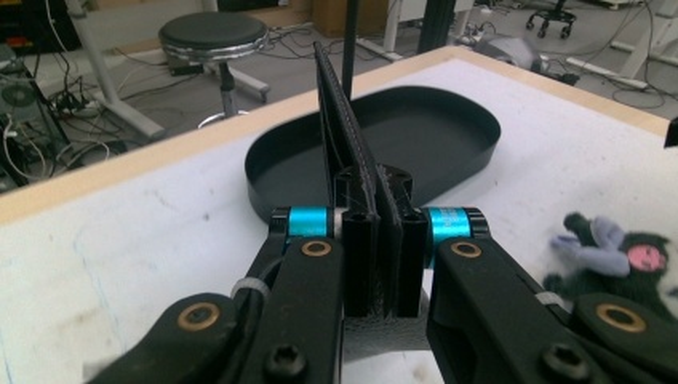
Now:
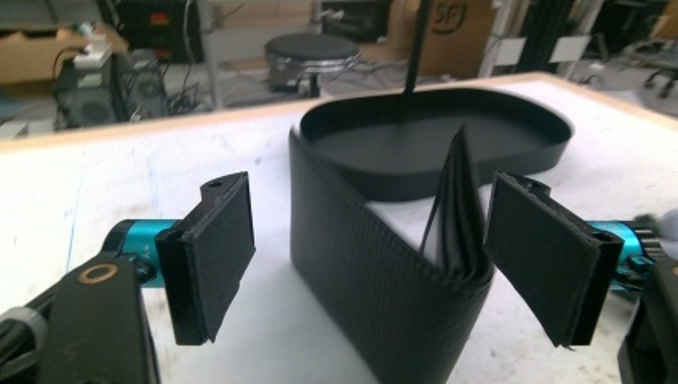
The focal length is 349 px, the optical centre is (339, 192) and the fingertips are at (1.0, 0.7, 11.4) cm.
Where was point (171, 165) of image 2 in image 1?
[107, 245]
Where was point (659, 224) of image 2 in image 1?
[590, 225]
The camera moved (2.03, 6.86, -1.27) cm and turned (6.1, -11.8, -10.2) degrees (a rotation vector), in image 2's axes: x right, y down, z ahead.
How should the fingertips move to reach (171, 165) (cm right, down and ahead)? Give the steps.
In image 1: (107, 245)
Lens distortion: small
Corrected for the turn = (107, 245) rotated by (-6.1, 11.8, 10.2) degrees = (188, 243)
Parallax in y = 243 - 165 = 78 px
Pixels from centre = 243 - 192 = 51 px
Depth = (focal length × move down - pixels from centre × move ahead) / parallax = (349 × 6.86 - 51 × (-1.27)) / 78 = (2394.14 - (-64.77)) / 78 = 2458.91 / 78 = 31.5 cm
Right of the camera = (x - centre x) × depth / focal length = (171 - 339) × 31.5 / 349 = -15.2 cm
Down from the camera = (y - centre y) × depth / focal length = (165 - 192) × 31.5 / 349 = -2.4 cm
From the fingertips = (right, down, depth) - fingertips = (-15.2, -2.4, 31.5) - (1.0, 0.7, 11.4) = (-16.2, -3.1, 20.1) cm
If I closed now, would that point be between the fingertips? no
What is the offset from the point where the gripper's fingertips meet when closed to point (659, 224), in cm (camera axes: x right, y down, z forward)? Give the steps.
In image 1: (590, 225)
Lens distortion: small
Corrected for the turn = (590, 225) rotated by (-6.1, 11.8, 10.2) degrees = (712, 336)
Parallax in y = 336 - 224 = 112 px
Pixels from centre = 336 - 192 = 144 px
Depth = (focal length × move down - pixels from centre × move ahead) / parallax = (349 × 6.86 - 144 × (-1.27)) / 112 = (2394.14 - (-182.88)) / 112 = 2577.02 / 112 = 23.0 cm
Right of the camera ≈ 21.4 cm
Down from the camera ≈ 2.2 cm
From the fingertips = (right, down, depth) - fingertips = (21.4, 2.2, 23.0) - (1.0, 0.7, 11.4) = (20.4, 1.5, 11.6) cm
If I closed now, would that point be between the fingertips? no
